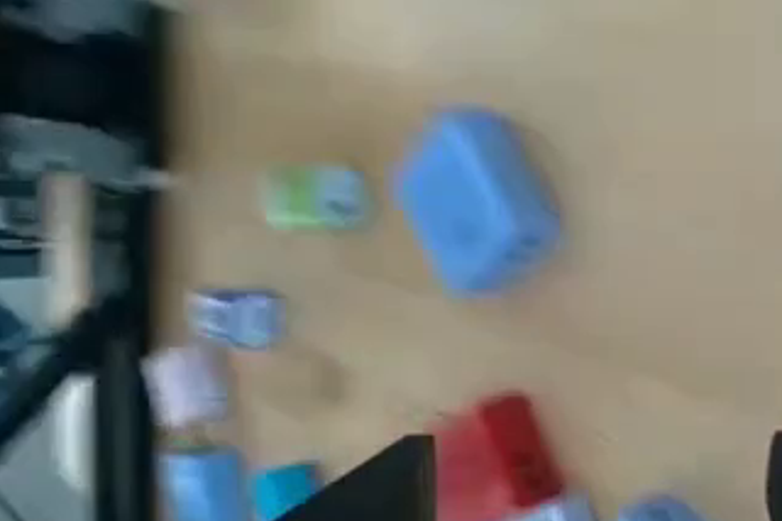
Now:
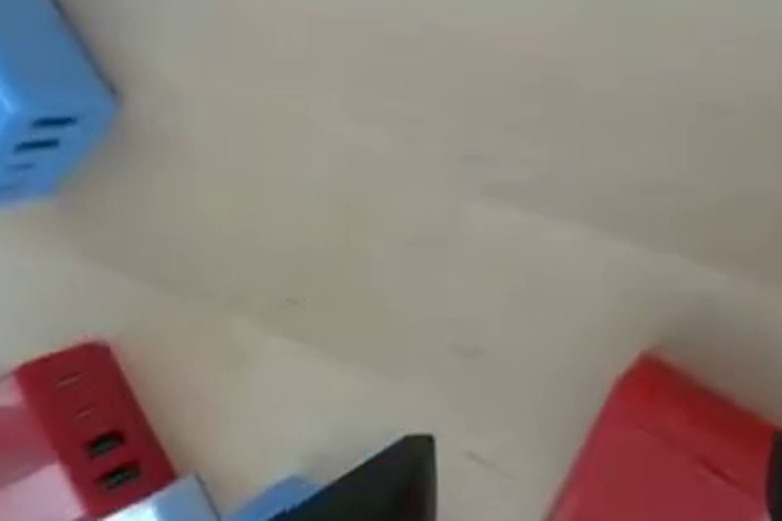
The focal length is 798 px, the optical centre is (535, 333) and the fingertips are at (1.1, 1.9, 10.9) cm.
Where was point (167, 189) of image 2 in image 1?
[590, 284]
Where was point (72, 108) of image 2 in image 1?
[540, 232]
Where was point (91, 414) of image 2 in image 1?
[510, 445]
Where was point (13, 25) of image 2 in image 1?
[513, 182]
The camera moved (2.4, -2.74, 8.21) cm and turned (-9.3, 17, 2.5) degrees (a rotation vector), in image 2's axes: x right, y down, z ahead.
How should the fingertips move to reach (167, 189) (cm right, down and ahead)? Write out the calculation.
Same point in image 1: (590, 284)
Lens distortion: small
With the camera's turn undone = (590, 284) rotated by (9.3, -17, -2.5) degrees = (343, 151)
Shift in x = 343 - 167 = 176 px
Pixels from centre = 343 - 535 = -192 px
Depth = (focal length × move right - pixels from centre × move ahead) / shift = (798 × 2.4 - (-192) × 8.21) / 176 = (1915.2 - (-1576.32)) / 176 = 3491.52 / 176 = 19.8 cm
Right of the camera = (x - centre x) × depth / focal length = (167 - 535) × 19.8 / 798 = -9.1 cm
Down from the camera = (y - centre y) × depth / focal length = (189 - 333) × 19.8 / 798 = -3.6 cm
From the fingertips = (right, down, depth) - fingertips = (-9.1, -3.6, 19.8) - (1.1, 1.9, 10.9) = (-10.2, -5.5, 8.9) cm
If I closed now, would that point be between the fingertips? no
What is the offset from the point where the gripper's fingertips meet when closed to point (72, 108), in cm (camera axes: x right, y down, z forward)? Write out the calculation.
Same point in image 1: (540, 232)
Lens distortion: small
With the camera's turn undone = (540, 232) rotated by (9.3, -17, -2.5) degrees = (284, 93)
Shift in x = 284 - 72 = 212 px
Pixels from centre = 284 - 535 = -251 px
Depth = (focal length × move right - pixels from centre × move ahead) / shift = (798 × 2.4 - (-251) × 8.21) / 212 = (1915.2 - (-2060.71)) / 212 = 3975.91 / 212 = 18.8 cm
Right of the camera = (x - centre x) × depth / focal length = (72 - 535) × 18.8 / 798 = -10.9 cm
Down from the camera = (y - centre y) × depth / focal length = (108 - 333) × 18.8 / 798 = -5.3 cm
From the fingertips = (right, down, depth) - fingertips = (-10.9, -5.3, 18.8) - (1.1, 1.9, 10.9) = (-12.0, -7.2, 7.9) cm
If I closed now, would that point be between the fingertips? no
